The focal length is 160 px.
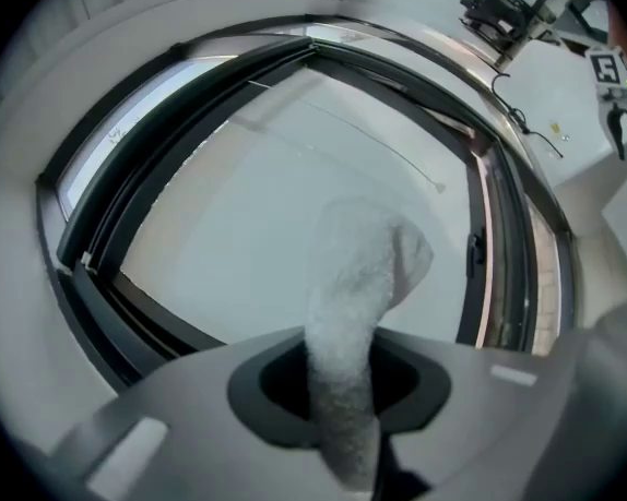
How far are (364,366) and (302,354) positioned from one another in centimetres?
3.4

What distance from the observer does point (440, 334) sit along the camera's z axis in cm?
24.6

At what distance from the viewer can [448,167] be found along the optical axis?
36.5 centimetres

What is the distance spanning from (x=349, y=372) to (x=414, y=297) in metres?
0.24

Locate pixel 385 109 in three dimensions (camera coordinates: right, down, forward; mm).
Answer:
(214, -433, 378)

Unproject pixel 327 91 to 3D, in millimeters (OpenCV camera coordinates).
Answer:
(32, -461, 356)

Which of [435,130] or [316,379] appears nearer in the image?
[316,379]

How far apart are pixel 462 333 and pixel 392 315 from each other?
200mm

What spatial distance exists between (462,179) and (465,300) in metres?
0.37

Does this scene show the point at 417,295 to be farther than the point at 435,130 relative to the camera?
No

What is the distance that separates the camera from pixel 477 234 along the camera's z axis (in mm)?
298

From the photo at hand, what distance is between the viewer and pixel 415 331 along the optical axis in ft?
0.79

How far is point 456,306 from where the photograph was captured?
0.27m

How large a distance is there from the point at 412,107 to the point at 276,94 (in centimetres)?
44.3

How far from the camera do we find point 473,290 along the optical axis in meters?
0.27

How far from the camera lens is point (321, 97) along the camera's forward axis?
1.124 ft

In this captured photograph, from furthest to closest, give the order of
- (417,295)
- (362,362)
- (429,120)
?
1. (429,120)
2. (417,295)
3. (362,362)

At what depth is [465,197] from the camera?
0.35 m

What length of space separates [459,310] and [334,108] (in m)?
0.56

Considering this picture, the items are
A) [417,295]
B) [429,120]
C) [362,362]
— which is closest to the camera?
[362,362]

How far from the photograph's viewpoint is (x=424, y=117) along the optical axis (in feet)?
1.29

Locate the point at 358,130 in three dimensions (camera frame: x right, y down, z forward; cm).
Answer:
(10.6, -29.1, 33.2)
